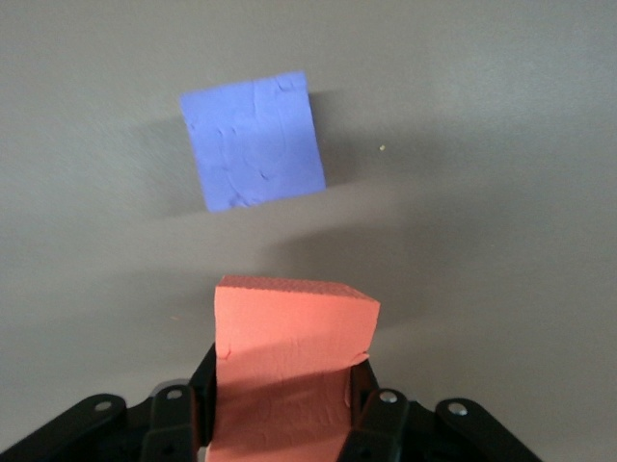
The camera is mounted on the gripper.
Is the purple-blue cube at (252, 130) more than 100 millimeters in width? True or false? False.
Compute the norm of the vector from the orange block at (292, 336) to the purple-blue cube at (252, 130). 104 millimeters.
Out of the orange block at (292, 336) and the purple-blue cube at (252, 130), which one is the farther away? The purple-blue cube.
